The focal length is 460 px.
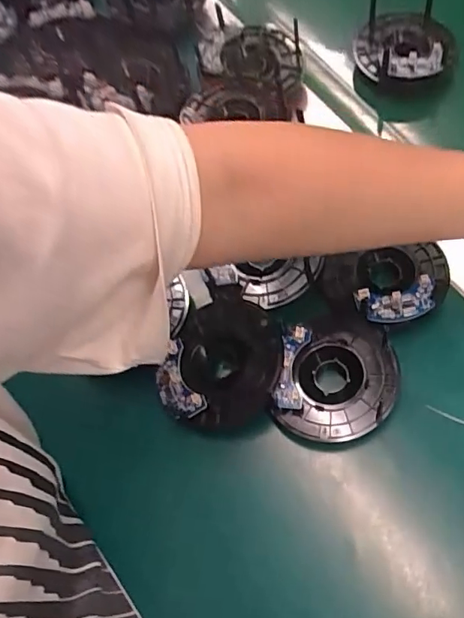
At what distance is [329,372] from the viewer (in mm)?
346

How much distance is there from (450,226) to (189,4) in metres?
0.407

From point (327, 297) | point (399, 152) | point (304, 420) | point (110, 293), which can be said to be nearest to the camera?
point (110, 293)

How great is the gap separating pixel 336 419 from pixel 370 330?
77mm

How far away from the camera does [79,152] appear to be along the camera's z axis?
0.243 metres

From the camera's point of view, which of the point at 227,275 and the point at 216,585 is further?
the point at 227,275

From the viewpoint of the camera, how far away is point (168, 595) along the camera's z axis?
0.993ft

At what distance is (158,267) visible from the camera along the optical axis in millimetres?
254

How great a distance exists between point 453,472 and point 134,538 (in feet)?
0.787

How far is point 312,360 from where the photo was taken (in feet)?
1.144

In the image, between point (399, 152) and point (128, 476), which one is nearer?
point (399, 152)

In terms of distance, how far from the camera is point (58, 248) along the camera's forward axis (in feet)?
0.778

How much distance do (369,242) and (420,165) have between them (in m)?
0.052

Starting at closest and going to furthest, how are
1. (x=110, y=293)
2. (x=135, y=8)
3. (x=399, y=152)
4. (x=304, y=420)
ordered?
(x=110, y=293) → (x=399, y=152) → (x=304, y=420) → (x=135, y=8)

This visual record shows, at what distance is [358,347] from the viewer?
0.350 meters

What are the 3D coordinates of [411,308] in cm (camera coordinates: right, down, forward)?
(14.0, -0.1, 34.9)

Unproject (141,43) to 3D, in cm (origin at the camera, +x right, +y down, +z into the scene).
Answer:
(-6.8, -23.5, 58.5)

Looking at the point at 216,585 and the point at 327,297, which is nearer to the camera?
the point at 216,585

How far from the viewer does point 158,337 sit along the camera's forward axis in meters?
0.293

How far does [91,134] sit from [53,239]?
5.0 centimetres

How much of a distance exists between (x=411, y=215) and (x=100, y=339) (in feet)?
0.659

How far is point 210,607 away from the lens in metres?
0.298

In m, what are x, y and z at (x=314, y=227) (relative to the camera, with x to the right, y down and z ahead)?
(0.052, -0.043, 0.293)
